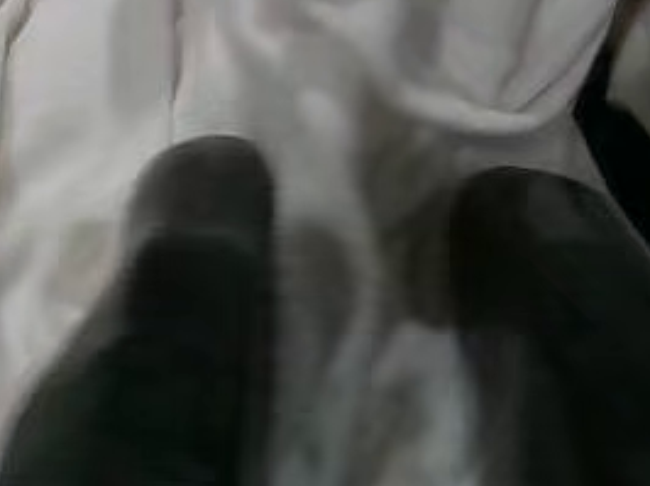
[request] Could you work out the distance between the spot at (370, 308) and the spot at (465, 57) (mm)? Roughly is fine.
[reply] 27
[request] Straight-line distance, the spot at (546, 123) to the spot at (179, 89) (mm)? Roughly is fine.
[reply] 57
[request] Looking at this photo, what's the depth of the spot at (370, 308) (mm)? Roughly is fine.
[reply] 96
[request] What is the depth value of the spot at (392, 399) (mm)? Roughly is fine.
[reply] 100
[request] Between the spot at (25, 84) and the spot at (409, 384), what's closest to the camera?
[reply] spot at (409, 384)
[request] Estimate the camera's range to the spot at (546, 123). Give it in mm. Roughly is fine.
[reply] 97
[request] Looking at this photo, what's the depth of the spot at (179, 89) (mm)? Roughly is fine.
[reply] 134
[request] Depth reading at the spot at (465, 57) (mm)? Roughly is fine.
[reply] 98
